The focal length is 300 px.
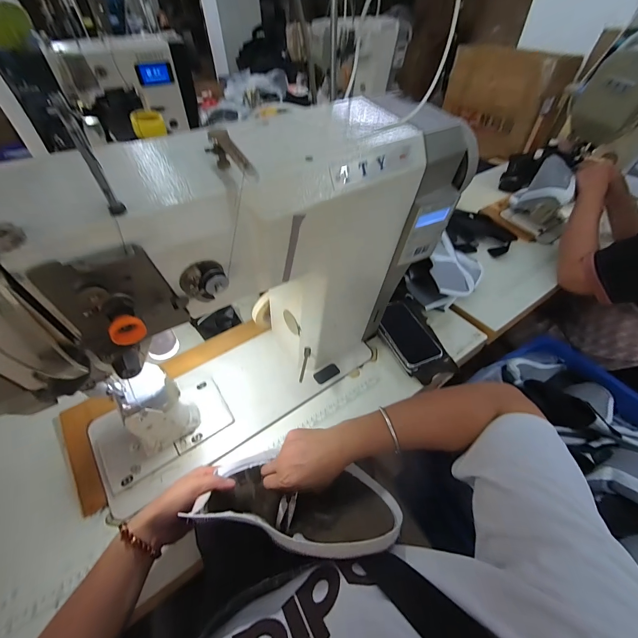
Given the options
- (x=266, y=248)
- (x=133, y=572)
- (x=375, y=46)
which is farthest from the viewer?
(x=375, y=46)

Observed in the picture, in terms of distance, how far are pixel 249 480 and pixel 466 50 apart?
2461 mm

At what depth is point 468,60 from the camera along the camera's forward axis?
178.2 cm

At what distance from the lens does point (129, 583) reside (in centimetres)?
34.0

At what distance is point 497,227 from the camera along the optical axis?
980mm

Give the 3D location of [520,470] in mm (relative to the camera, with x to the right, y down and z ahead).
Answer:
(194, 146, 292)

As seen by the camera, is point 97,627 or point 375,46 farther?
point 375,46

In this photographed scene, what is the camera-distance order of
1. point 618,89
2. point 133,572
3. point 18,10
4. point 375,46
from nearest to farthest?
point 133,572 < point 618,89 < point 18,10 < point 375,46

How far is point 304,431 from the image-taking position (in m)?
0.437

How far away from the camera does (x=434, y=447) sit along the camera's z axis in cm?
39.3

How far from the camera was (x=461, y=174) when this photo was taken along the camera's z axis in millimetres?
408

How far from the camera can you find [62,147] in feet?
5.794

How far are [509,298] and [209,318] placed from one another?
2.335ft

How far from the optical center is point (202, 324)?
2.238 feet

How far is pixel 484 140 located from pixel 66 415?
243.9cm

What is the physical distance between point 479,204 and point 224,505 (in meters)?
1.544

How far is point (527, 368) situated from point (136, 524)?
85.3cm

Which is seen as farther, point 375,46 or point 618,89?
point 375,46

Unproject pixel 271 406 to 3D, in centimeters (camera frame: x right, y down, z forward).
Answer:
(-9.0, 16.6, 57.6)

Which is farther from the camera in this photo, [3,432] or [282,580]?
[3,432]

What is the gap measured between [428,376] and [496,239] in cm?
58.1

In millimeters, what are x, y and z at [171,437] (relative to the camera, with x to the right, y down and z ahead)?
(-234, 188, 481)

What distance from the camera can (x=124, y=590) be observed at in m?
0.336
